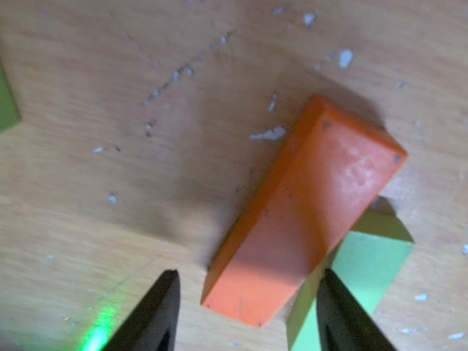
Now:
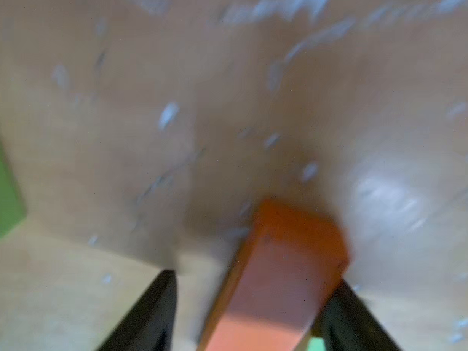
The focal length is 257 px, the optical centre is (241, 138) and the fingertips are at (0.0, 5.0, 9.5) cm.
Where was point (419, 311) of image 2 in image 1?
[436, 220]
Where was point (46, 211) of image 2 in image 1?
[43, 113]
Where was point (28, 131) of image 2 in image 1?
[24, 7]
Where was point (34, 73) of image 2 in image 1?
out of view
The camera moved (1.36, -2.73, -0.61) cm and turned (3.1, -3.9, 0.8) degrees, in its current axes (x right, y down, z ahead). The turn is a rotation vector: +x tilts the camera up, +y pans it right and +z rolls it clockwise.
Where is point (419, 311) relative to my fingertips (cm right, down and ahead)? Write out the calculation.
Same point in image 1: (436, 220)
Lens distortion: small
Corrected for the turn = (436, 220) rotated by (-3.1, 3.9, -0.8) degrees = (471, 238)
Parallax in y = 238 − 311 = -73 px
Pixels from centre = 238 − 138 = 100 px
Depth = (focal length × move down − pixels from centre × move ahead) / parallax = (257 × (-2.73) − 100 × (-0.61)) / (-73) = (-701.61 − (-61)) / (-73) = -640.61 / (-73) = 8.8 cm
Right of the camera ≈ 6.1 cm
Down from the camera ≈ 5.6 cm
Offset = (right, down, depth) − fingertips = (6.1, 5.6, 8.8) − (0.0, 5.0, 9.5) = (6.1, 0.6, -0.7) cm
Between the fingers? no
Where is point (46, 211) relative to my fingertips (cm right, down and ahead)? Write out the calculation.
Same point in image 1: (43, 113)
Lens distortion: small
Corrected for the turn = (43, 113) rotated by (-3.1, 3.9, -0.8) degrees = (70, 130)
Parallax in y = 130 − 211 = -81 px
Pixels from centre = 130 − 138 = -8 px
Depth = (focal length × move down − pixels from centre × move ahead) / parallax = (257 × (-2.73) − (-8) × (-0.61)) / (-81) = (-701.61 − 4.88) / (-81) = -706.49 / (-81) = 8.7 cm
Right of the camera ≈ -6.7 cm
Down from the camera ≈ 2.3 cm
Offset = (right, down, depth) − fingertips = (-6.7, 2.3, 8.7) − (0.0, 5.0, 9.5) = (-6.7, -2.7, -0.8) cm
Between the fingers? no
